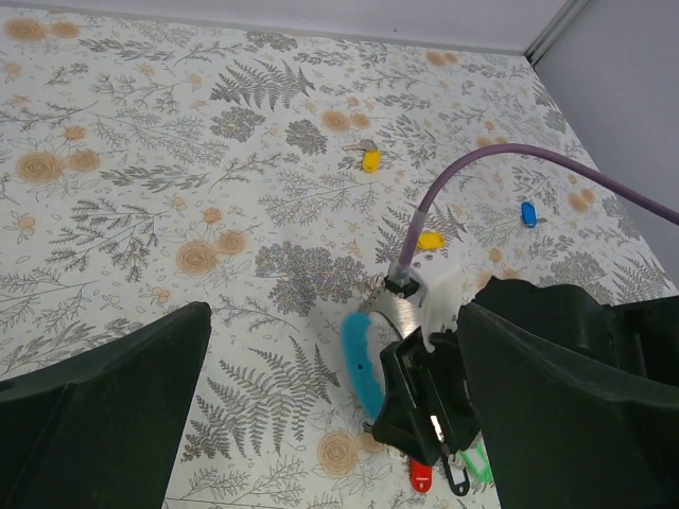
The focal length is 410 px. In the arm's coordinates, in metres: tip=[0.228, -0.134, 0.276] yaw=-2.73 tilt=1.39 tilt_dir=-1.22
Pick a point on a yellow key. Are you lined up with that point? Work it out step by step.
Yellow key: pixel (371, 158)
Spot straight below the gripper: (242, 416)
Error right in the picture ≈ 0.136 m
Error up in the picture ≈ 0.339 m
Picture right, in the arm's axes = (cos(yaw), sin(yaw)) = (cos(-2.73), sin(-2.73)) = (-0.916, -0.400)
Picture up, in the arm's axes = (-sin(yaw), cos(yaw)) = (0.400, -0.916)
Move = error right · picture right + error up · picture up = 0.136 · (-0.916, -0.400) + 0.339 · (0.400, -0.916) = (0.011, -0.365) m
Target = tip + move = (0.228, -0.134) + (0.011, -0.365) = (0.239, -0.499) m
Length of the move = √(0.011² + (-0.365)²) = 0.365 m
Lined up (within 0.02 m)? 0.365 ≥ 0.02, so no
